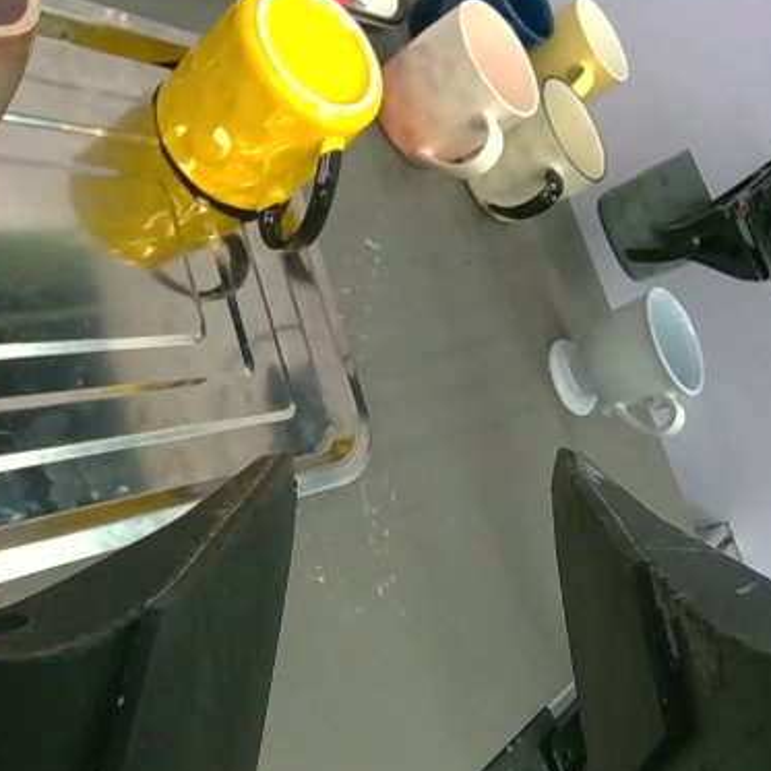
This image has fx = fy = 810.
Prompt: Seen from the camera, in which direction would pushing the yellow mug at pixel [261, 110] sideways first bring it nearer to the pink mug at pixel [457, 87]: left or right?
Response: Right

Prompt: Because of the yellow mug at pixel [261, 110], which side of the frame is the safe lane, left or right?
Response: Right

